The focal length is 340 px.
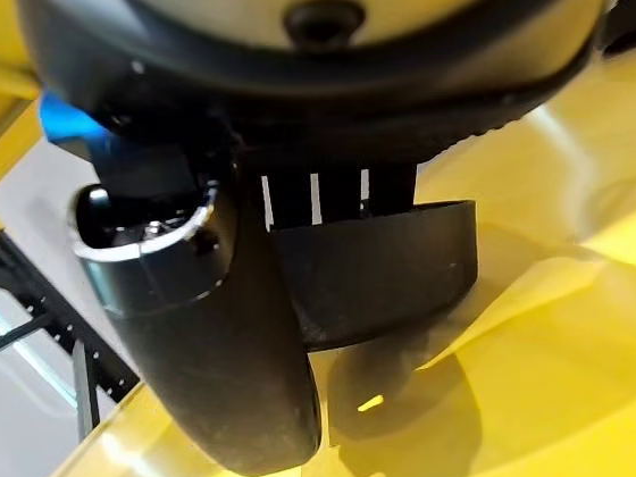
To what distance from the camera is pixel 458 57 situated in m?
0.05

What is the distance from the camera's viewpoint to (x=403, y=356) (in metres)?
0.13

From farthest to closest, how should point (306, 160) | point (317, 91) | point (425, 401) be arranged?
point (425, 401)
point (306, 160)
point (317, 91)

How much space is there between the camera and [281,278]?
0.231 ft

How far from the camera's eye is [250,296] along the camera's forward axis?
0.203 ft

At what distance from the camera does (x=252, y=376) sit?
0.07m

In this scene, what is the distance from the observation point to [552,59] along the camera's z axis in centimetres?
5.3

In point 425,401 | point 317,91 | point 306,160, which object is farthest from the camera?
point 425,401

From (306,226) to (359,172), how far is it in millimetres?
41

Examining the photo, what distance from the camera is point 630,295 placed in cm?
9.2

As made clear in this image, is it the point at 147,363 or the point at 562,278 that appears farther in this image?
the point at 562,278

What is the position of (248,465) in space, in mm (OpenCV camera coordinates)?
(-16, 53, 77)

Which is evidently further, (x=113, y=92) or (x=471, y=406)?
(x=471, y=406)

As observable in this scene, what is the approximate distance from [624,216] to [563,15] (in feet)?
0.34

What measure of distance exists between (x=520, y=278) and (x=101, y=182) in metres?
0.13

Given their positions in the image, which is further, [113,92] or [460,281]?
[460,281]

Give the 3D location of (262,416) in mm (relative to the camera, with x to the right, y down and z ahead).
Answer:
(-12, 38, 70)

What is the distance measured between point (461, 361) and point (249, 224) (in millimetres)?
86

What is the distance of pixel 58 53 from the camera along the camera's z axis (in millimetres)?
48

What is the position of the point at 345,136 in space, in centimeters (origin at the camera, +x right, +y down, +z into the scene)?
(0.5, -1.8, 6.1)

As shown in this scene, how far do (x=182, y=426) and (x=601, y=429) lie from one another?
3.39 inches

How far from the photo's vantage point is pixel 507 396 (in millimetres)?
89
